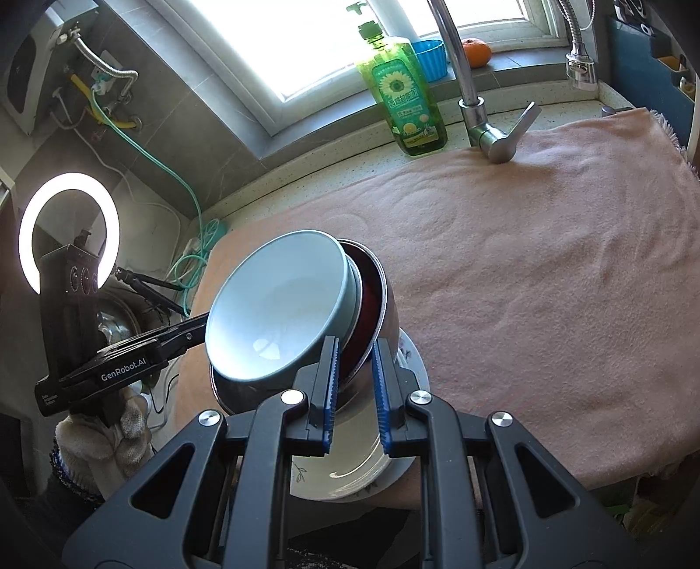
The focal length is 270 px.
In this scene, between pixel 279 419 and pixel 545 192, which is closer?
pixel 279 419

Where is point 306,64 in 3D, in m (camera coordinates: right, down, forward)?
(-0.104, -0.489, 0.476)

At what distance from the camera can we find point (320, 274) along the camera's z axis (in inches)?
6.48

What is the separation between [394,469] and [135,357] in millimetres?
204

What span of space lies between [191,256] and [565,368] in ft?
2.233

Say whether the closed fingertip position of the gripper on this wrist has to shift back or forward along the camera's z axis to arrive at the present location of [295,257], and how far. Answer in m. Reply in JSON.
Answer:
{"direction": "forward", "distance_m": 0.053}

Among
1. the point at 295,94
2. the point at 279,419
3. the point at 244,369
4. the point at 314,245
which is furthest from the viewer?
the point at 295,94

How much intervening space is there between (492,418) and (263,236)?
18.47 inches

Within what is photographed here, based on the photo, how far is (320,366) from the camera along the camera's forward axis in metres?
0.098

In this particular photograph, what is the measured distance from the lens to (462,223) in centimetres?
28.5

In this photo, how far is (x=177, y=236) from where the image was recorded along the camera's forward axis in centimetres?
68.7

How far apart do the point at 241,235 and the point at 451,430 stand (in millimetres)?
537

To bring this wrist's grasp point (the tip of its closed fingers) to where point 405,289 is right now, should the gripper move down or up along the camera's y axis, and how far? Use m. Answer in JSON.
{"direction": "up", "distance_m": 0.024}

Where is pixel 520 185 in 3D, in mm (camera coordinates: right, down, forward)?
(204, -110, 266)

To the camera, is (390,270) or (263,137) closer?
(390,270)

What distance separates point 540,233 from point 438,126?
252 millimetres

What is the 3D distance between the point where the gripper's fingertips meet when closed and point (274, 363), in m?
0.048

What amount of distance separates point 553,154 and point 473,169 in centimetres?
12.1

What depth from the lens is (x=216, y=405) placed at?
337 mm

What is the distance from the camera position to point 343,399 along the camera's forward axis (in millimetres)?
126

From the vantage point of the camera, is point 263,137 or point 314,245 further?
point 263,137

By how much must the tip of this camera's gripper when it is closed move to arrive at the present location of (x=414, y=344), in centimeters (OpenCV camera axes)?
(5.9, 2.8, 12.1)

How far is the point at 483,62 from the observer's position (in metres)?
0.339

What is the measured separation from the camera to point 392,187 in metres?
0.370

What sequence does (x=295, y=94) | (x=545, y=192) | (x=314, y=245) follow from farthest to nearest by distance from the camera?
(x=295, y=94) → (x=545, y=192) → (x=314, y=245)

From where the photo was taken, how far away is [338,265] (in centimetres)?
15.3

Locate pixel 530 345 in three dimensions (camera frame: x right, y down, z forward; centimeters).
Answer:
(15.7, 6.0, 19.3)
